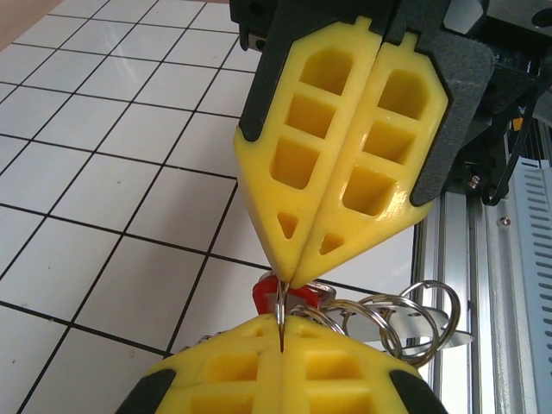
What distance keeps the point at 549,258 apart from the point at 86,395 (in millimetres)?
440

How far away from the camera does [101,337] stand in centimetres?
30.8

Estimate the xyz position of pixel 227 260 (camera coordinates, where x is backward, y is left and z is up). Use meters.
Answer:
(-0.344, 0.047, -0.052)

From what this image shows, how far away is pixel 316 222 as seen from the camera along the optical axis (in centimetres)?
8.3

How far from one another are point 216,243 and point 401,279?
0.19 m

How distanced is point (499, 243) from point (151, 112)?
45.2 centimetres

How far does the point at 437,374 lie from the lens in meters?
0.28

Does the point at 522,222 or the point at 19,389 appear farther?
the point at 522,222

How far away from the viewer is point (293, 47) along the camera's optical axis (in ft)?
0.27

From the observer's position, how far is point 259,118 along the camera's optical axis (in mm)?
82

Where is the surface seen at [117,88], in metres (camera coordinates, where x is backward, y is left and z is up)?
(-0.510, 0.236, 0.182)

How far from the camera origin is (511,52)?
0.349 feet

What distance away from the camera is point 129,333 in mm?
308

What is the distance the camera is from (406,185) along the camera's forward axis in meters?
0.08

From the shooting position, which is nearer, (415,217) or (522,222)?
(415,217)

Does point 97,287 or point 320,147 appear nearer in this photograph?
point 320,147

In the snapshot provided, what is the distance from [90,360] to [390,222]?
1.033 feet

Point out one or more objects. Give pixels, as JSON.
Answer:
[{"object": "keyring", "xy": [397, 323]}, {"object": "red key", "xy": [266, 297]}]
